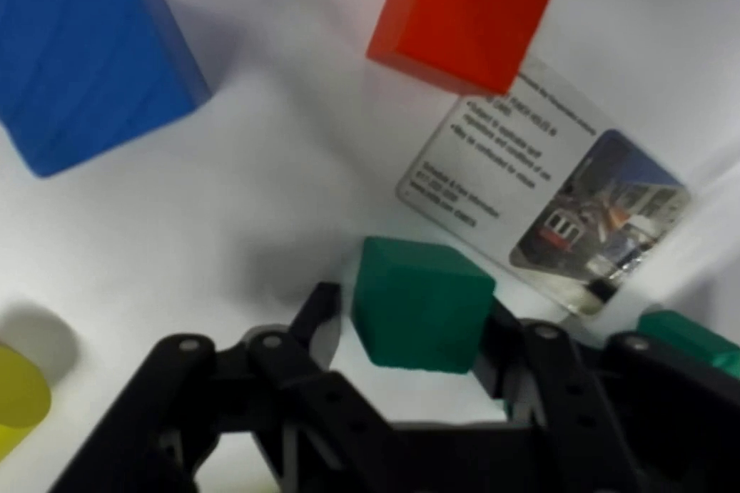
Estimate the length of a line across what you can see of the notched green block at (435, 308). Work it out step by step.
Real size: about 3.7 cm
Edge pixels: (354, 297), (487, 316)
Size in the image = sqrt((487 - 354)^2 + (316 - 297)^2) = 134 px
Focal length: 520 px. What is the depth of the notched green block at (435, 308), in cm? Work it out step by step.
Distance = focal length * real size / size in the image = 520 * 3.7 / 134 = 14.4 cm
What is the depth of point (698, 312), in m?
0.179
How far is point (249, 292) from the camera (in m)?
0.161
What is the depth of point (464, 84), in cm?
12.4
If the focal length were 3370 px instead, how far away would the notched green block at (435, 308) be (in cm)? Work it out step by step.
Distance = focal length * real size / size in the image = 3370 * 3.7 / 134 = 93.1 cm
